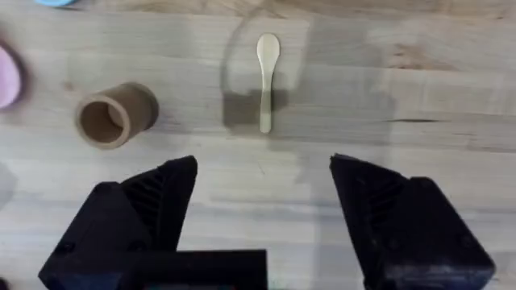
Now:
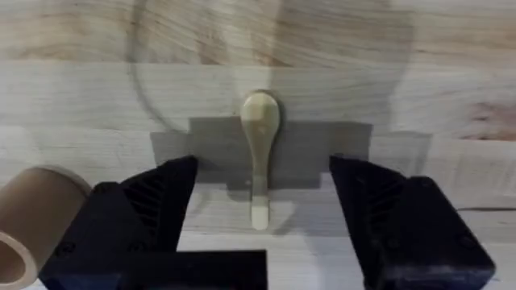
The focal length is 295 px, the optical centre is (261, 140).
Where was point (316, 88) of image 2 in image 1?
[300, 32]
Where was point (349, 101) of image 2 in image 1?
[320, 41]
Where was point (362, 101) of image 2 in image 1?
[327, 41]
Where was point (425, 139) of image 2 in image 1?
[367, 68]
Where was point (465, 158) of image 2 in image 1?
[393, 81]
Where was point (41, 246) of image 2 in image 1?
[133, 118]
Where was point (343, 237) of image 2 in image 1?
[320, 142]
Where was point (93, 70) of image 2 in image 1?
[172, 18]
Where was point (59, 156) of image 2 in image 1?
[140, 76]
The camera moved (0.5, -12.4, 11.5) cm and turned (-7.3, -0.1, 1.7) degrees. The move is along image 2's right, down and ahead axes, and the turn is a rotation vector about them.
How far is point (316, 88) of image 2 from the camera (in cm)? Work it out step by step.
In image 1: (300, 32)
Lens distortion: small
Corrected for the turn = (300, 32) rotated by (7.3, 0.1, -1.7) degrees = (299, -14)
Parallax in y = -14 − 88 = -102 px
Pixels from centre = -14 − 140 = -154 px
Depth = (focal length × move down − pixels from centre × move ahead) / parallax = (295 × (-12.4) − (-154) × 11.5) / (-102) = (-3658 − (-1771)) / (-102) = -1887 / (-102) = 18.5 cm
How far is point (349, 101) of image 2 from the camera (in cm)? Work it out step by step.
In image 1: (320, 41)
Lens distortion: small
Corrected for the turn = (320, 41) rotated by (7.3, 0.1, -1.7) degrees = (320, -5)
Parallax in y = -5 − 101 = -106 px
Pixels from centre = -5 − 140 = -145 px
Depth = (focal length × move down − pixels from centre × move ahead) / parallax = (295 × (-12.4) − (-145) × 11.5) / (-106) = (-3658 − (-1667.5)) / (-106) = -1990.5 / (-106) = 18.8 cm
